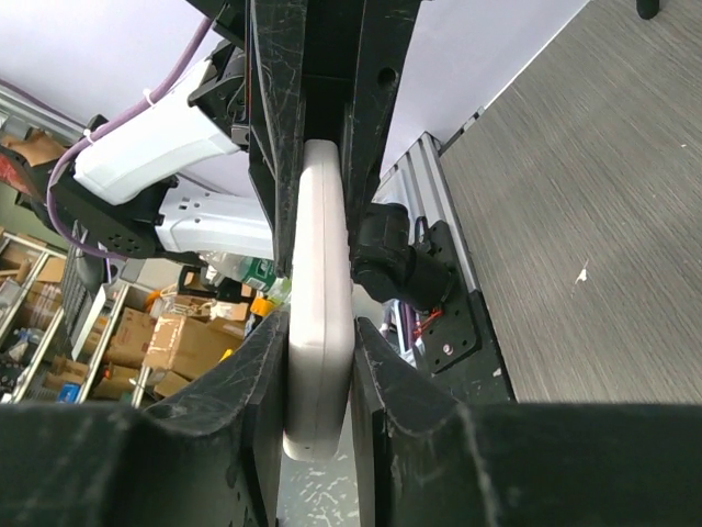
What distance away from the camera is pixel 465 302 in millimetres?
515

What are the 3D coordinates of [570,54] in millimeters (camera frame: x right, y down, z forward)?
(252, -241, 554)

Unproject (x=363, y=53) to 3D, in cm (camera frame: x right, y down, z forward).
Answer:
(0.5, -8.2, 18.5)

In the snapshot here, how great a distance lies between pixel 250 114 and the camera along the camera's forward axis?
22.2cm

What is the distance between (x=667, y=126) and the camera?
41.1cm

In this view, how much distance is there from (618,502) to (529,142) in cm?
57.4

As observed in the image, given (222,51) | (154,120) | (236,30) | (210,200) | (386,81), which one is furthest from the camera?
(210,200)

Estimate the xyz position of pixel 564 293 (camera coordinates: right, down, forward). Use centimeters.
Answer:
(18.8, 2.7, 42.7)

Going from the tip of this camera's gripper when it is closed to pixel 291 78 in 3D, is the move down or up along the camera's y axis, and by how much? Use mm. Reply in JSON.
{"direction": "up", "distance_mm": 89}

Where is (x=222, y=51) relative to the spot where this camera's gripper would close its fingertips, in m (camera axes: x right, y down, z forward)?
(-0.081, -0.167, 0.180)

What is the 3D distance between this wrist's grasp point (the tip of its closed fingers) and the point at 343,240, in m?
0.03

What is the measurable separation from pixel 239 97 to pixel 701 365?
351mm

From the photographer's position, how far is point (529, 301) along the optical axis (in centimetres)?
45.8

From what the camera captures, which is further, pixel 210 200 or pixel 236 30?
pixel 210 200

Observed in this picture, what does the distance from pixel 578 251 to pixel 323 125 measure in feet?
1.03

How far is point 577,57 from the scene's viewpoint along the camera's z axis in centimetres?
54.2

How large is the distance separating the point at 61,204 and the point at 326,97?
354 mm

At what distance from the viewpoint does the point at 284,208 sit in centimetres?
18.5

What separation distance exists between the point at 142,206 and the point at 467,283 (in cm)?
35.5

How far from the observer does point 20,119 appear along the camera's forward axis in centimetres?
67.4

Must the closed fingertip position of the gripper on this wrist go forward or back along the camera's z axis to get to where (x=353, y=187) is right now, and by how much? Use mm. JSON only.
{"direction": "forward", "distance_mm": 40}

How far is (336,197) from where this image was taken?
17.0 centimetres

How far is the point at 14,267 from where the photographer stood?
326.8 cm

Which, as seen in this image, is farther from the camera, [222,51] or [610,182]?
[610,182]

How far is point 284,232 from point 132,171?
11.40 inches

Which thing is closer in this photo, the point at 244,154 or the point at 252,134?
the point at 252,134

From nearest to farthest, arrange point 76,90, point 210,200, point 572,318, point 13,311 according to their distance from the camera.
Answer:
point 572,318, point 210,200, point 76,90, point 13,311
